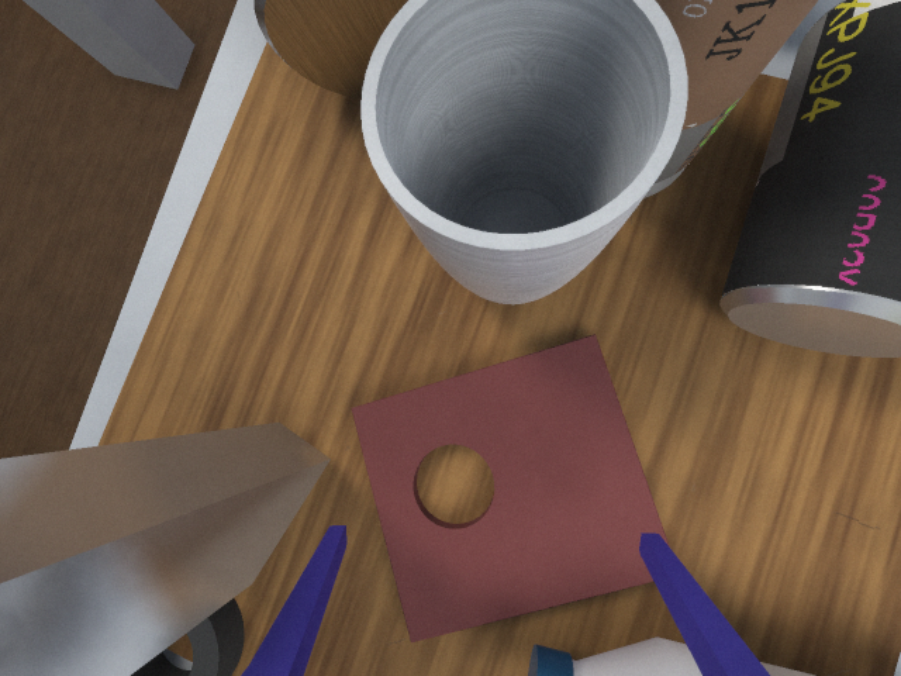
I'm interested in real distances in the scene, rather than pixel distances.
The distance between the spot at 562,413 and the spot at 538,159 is 109 millimeters.
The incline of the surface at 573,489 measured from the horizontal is 0 degrees.
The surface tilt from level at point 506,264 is 89 degrees.
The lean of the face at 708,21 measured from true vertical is 0 degrees.
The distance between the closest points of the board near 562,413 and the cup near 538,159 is 22 millimeters.
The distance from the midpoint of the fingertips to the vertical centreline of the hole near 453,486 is 21 millimeters.
